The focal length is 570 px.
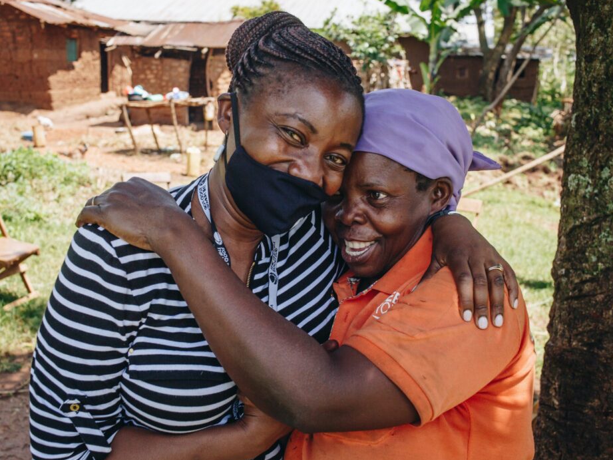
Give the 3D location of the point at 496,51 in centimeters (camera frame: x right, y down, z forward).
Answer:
(637, -599, 1883)

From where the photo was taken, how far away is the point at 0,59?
17.2 m

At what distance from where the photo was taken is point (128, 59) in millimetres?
18443

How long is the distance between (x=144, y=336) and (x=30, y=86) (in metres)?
18.4

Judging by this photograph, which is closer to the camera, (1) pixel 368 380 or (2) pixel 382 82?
(1) pixel 368 380

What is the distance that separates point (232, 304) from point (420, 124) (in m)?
0.79

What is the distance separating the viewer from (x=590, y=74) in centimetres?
214

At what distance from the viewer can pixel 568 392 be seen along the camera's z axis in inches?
92.0

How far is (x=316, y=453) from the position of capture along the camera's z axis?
1595mm

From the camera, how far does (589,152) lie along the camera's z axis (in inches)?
86.0

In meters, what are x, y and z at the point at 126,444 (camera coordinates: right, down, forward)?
(-0.49, 0.58, 1.54)

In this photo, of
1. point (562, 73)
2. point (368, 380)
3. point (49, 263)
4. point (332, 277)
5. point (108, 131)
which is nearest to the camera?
point (368, 380)

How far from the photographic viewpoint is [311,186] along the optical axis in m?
1.58

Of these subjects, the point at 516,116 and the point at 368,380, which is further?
the point at 516,116

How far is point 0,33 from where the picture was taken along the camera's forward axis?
17.0 metres

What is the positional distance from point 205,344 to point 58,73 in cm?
1844

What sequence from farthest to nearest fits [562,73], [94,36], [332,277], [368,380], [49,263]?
[562,73] > [94,36] > [49,263] > [332,277] > [368,380]

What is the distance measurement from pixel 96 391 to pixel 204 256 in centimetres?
46

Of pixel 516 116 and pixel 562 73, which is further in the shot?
pixel 562 73

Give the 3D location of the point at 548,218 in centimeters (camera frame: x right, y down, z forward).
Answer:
(426, -21, 984)

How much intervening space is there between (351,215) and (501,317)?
1.85 feet

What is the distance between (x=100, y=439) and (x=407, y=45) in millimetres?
21736

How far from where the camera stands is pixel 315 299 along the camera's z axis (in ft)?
5.91
